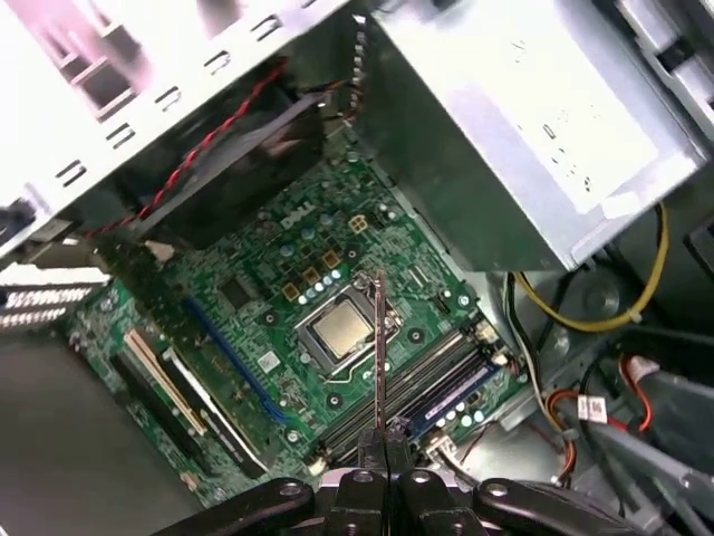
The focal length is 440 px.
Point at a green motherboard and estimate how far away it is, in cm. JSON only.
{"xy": [257, 323], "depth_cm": 31.8}
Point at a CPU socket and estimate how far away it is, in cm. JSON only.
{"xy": [336, 334], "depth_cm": 31.4}
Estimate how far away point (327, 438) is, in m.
0.31
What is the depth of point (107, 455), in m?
0.27
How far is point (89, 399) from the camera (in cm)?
29.0
